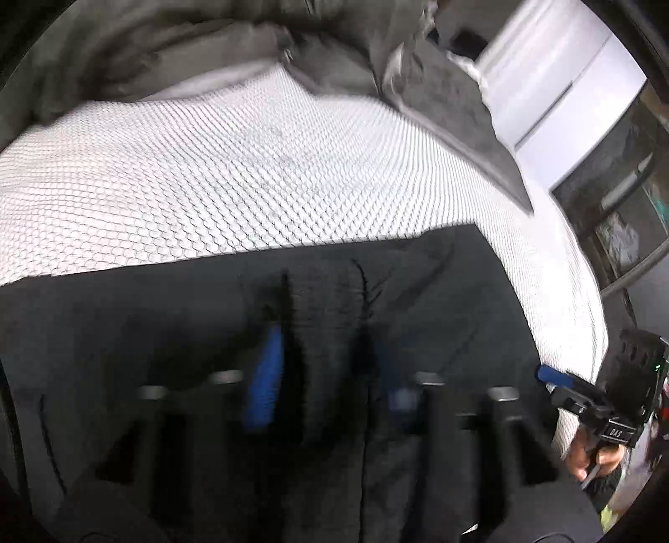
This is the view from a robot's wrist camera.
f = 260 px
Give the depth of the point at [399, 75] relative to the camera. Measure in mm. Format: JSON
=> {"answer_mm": 438}
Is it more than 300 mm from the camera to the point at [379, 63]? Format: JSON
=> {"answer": true}
